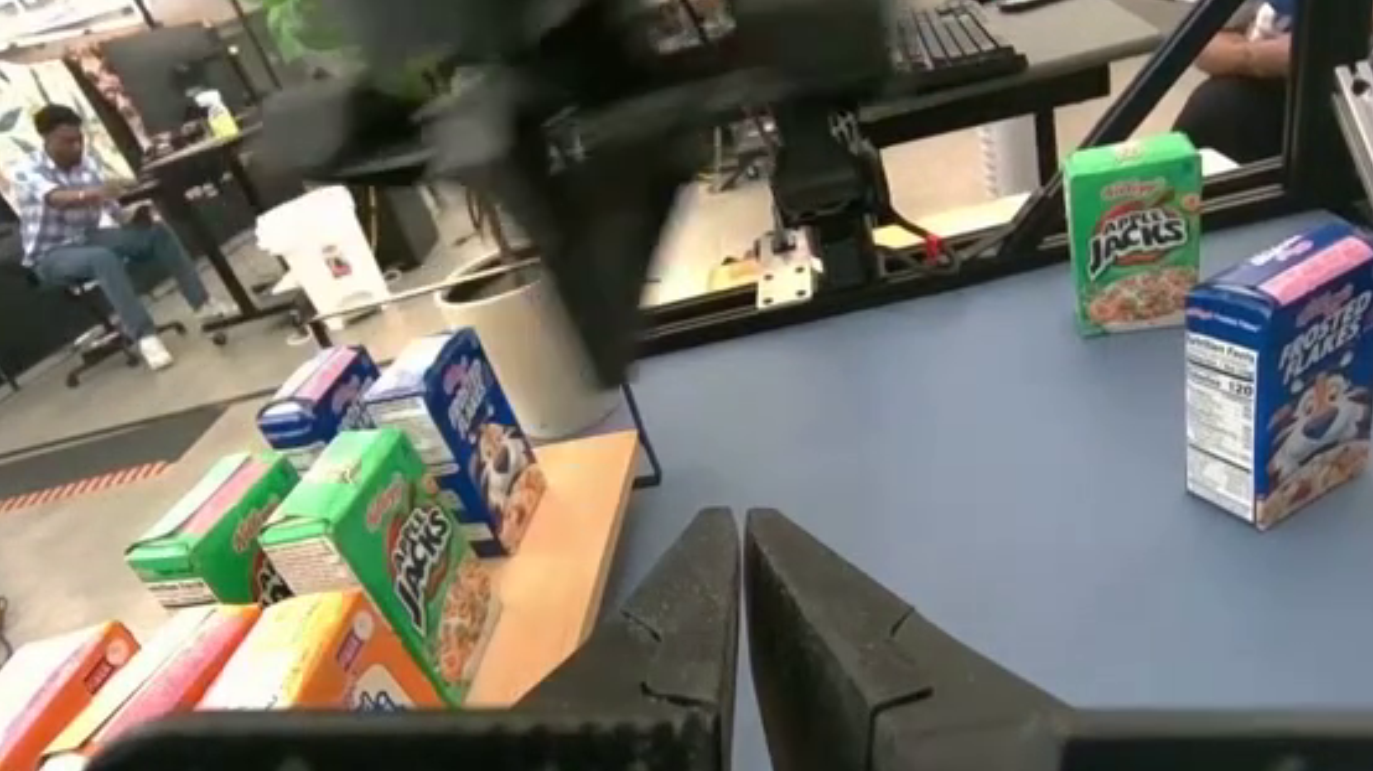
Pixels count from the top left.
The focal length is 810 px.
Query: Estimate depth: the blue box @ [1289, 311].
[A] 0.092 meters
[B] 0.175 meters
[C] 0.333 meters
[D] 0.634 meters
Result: C
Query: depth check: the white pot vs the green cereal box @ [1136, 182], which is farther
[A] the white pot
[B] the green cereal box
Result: A
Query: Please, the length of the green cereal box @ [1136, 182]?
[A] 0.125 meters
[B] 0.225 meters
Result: A
